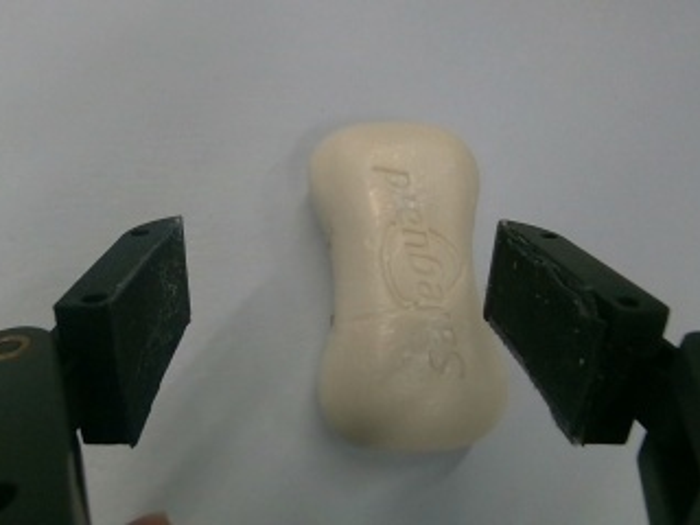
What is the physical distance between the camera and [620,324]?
75 mm

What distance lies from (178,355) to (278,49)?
113 mm

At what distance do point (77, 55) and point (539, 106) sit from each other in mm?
168

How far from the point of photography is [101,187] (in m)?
0.149

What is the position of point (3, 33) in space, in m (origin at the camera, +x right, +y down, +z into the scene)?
(-0.122, -0.080, 0.156)

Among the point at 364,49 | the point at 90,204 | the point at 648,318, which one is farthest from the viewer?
the point at 364,49

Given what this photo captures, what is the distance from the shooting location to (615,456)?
0.510 ft

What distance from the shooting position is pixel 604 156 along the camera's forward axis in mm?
183

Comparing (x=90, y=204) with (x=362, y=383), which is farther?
(x=90, y=204)

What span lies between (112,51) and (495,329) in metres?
0.156

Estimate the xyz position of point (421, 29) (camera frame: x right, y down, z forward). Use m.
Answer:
(0.027, -0.088, 0.182)

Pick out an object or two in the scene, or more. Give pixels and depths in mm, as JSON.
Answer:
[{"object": "pale worktop", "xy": [9, 110], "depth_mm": 150}, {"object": "soap", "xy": [405, 289], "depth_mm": 126}]

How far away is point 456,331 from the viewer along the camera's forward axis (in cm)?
12.5

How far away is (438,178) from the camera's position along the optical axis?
0.444ft

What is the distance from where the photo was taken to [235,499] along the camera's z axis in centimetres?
13.4

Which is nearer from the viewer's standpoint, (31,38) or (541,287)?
(541,287)

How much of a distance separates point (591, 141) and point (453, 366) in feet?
0.370

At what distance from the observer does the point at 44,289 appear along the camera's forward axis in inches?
5.47
